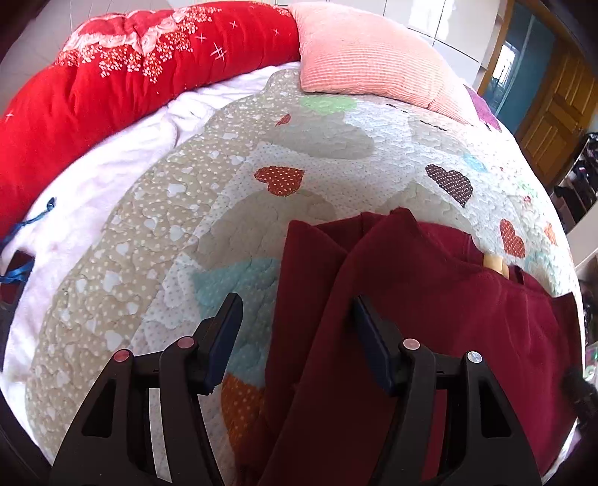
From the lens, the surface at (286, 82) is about 34 centimetres away.
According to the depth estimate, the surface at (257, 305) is 14 centimetres from the camera.
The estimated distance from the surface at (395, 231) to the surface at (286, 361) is 10 centimetres.
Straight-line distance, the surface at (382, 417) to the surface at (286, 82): 47 centimetres.
